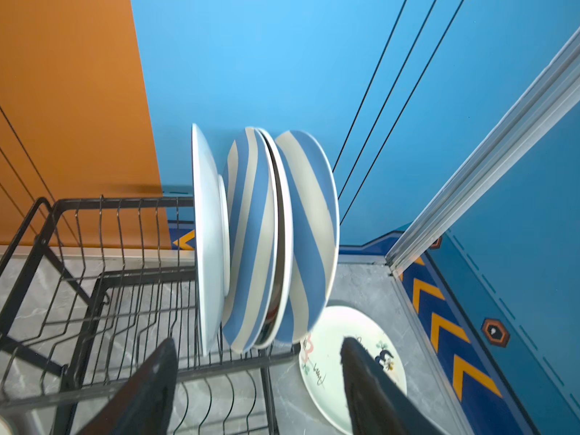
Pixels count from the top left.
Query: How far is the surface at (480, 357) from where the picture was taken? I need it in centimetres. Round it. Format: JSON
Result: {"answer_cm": 52}
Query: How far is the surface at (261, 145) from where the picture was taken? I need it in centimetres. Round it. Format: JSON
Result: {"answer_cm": 19}
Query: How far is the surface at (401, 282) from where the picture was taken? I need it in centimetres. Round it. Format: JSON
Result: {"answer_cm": 71}
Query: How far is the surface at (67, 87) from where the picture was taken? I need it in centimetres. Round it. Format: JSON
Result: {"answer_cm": 29}
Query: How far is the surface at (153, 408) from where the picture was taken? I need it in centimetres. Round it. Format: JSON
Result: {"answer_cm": 7}
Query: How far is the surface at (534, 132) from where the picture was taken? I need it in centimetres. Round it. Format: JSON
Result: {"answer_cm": 44}
